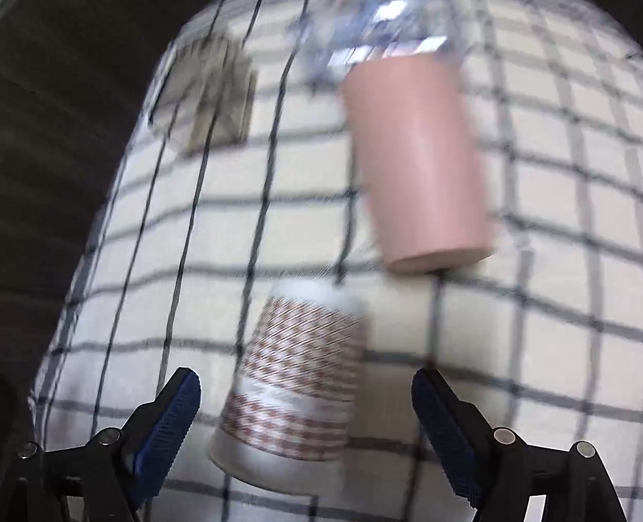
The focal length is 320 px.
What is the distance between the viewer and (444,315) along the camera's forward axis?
0.17 m

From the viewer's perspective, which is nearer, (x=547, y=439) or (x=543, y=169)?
(x=547, y=439)

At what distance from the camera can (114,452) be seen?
58mm

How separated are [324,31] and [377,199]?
0.13m

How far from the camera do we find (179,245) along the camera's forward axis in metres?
0.23

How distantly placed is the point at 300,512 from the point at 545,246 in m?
0.24

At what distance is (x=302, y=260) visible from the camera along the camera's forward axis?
0.20m

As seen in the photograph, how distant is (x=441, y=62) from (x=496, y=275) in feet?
0.42

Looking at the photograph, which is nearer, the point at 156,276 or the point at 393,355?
the point at 393,355

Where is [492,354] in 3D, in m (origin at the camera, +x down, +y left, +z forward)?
(0.053, -0.101, 0.161)

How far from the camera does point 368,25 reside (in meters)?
0.17

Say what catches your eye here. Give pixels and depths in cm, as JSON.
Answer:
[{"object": "pink cup", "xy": [419, 159], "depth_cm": 13.6}, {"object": "patterned paper cup", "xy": [295, 386], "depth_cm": 13.2}]

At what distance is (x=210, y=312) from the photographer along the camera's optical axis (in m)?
0.21

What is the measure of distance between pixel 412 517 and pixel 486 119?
0.28 m

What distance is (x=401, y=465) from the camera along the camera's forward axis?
0.16 meters

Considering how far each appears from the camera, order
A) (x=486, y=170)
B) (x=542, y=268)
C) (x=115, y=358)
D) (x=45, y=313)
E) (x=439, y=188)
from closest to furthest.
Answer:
(x=439, y=188)
(x=542, y=268)
(x=486, y=170)
(x=115, y=358)
(x=45, y=313)

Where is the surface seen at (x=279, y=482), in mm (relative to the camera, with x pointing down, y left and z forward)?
(99, 18, 117)

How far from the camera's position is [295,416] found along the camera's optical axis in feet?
0.42
